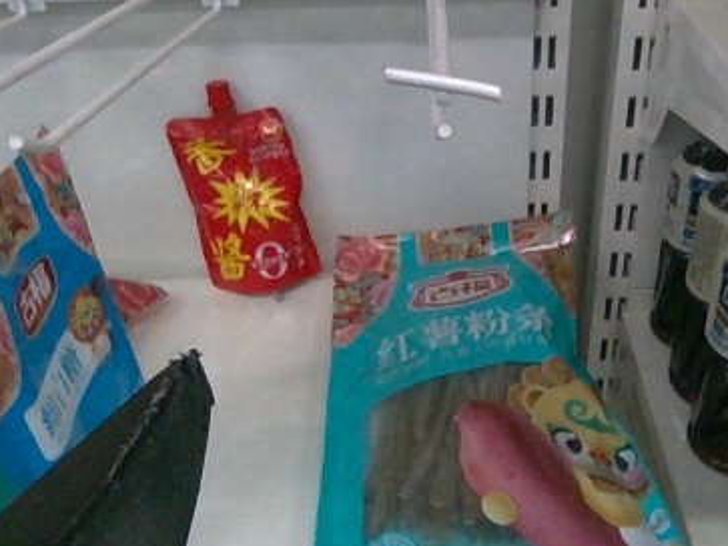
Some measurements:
is the spot at (x=446, y=292) behind the teal packet near (x=496, y=472) depth-wise
(Y/N)
=> Y
For this image, determine the depth of the spot at (x=436, y=504).
=> I'd say 44.5cm.
At what distance from the camera does the spot at (x=518, y=478) appear?
=> Somewhere near 44.1cm.
Work out how far the spot at (x=406, y=231) is from the camera's viewpoint.
=> It's roughly 68.8cm from the lens.
How long would a straight line from the spot at (x=518, y=478) to the teal packet near (x=496, y=472) be?
=> About 1.2cm.
From where this photo was taken, how far away is the spot at (x=287, y=498)?
=> Looks like 50.5cm.
